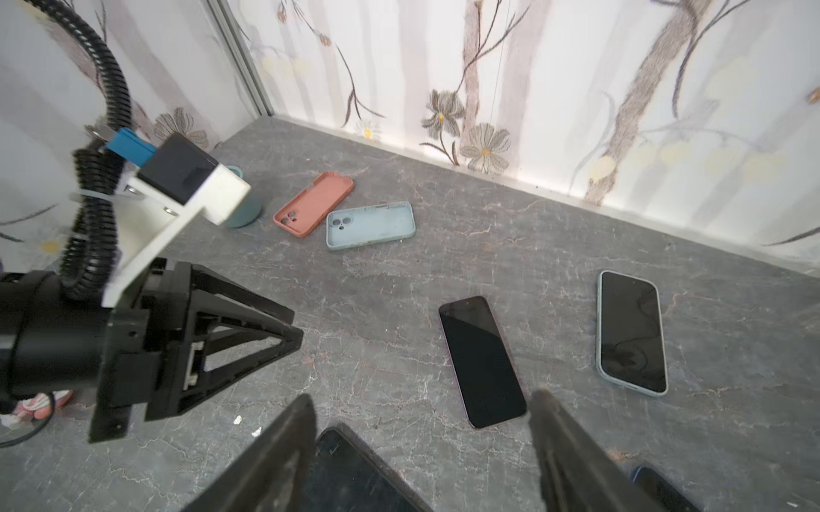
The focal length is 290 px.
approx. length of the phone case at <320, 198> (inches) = 6.0
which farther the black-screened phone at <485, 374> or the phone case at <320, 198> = phone case
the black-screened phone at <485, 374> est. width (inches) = 2.7
